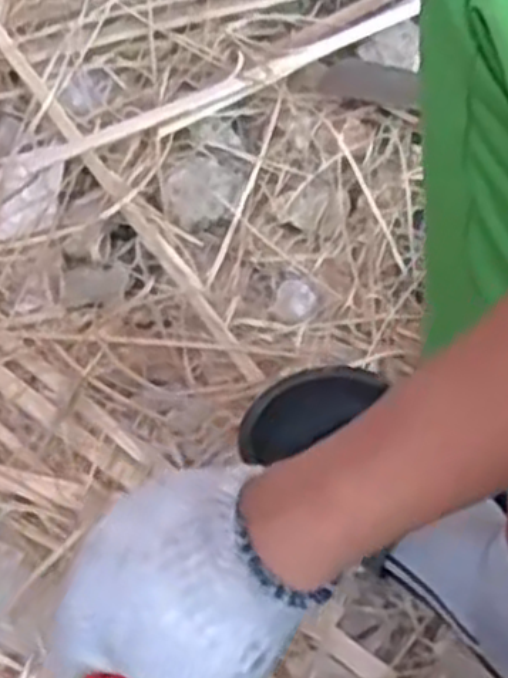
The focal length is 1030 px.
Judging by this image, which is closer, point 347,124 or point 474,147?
point 474,147

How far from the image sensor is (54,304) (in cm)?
81.8

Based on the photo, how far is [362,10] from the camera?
882 millimetres

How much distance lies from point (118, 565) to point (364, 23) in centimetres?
59.1

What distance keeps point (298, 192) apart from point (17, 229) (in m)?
0.233

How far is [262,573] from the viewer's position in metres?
0.390

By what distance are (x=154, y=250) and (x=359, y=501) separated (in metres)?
0.480

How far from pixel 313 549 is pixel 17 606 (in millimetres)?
405

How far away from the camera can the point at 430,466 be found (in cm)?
36.6

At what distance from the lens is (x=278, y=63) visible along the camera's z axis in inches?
32.90

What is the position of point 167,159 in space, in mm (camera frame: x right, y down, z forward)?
(-71, -148, 847)

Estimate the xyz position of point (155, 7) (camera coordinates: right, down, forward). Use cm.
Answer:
(-8.6, -29.1, 89.5)

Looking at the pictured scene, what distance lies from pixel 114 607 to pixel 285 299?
42.4 centimetres

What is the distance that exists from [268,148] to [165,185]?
3.57 inches

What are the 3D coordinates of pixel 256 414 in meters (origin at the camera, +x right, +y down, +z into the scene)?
(0.002, 0.052, 0.719)

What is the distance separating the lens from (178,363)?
2.605 feet

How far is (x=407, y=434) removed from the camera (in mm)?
364

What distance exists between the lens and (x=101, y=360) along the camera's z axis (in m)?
0.777

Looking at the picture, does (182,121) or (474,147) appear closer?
(474,147)

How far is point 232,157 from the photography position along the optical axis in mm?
855
